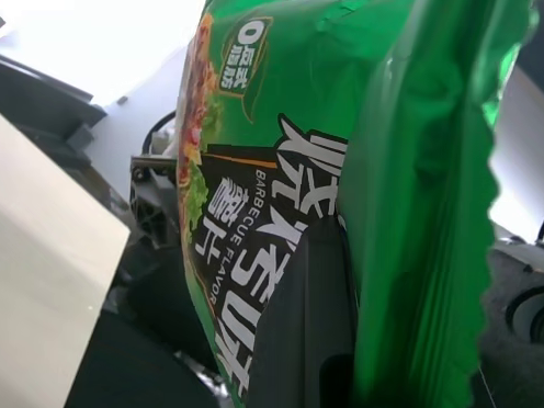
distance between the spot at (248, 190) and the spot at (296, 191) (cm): 2.3
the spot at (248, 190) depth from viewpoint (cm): 13.2
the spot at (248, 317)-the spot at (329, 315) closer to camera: spot at (329, 315)
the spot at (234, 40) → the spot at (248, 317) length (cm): 8.9
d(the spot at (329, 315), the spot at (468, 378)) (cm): 2.2
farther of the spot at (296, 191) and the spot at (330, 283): spot at (296, 191)
